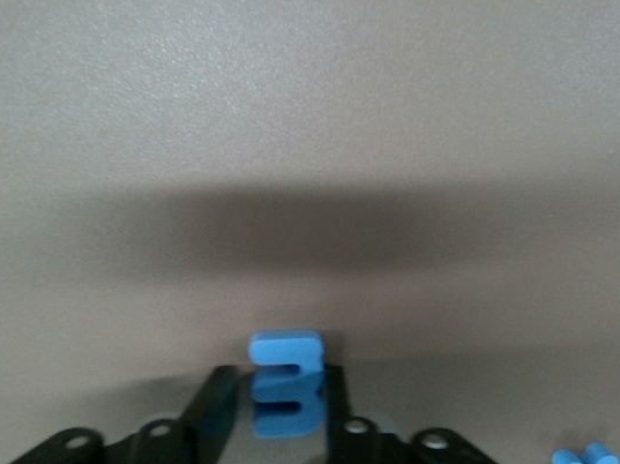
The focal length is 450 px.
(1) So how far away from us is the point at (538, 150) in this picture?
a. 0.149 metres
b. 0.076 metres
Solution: a.
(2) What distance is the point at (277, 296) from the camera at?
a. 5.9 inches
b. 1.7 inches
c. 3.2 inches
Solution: a.
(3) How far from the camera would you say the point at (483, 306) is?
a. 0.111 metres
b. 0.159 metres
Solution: b.
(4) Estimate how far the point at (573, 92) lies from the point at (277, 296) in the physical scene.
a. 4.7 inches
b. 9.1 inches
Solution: a.
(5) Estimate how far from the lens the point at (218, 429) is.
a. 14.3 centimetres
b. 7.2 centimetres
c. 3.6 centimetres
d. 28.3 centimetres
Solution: a.
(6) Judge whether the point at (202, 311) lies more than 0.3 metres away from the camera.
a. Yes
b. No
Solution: b.
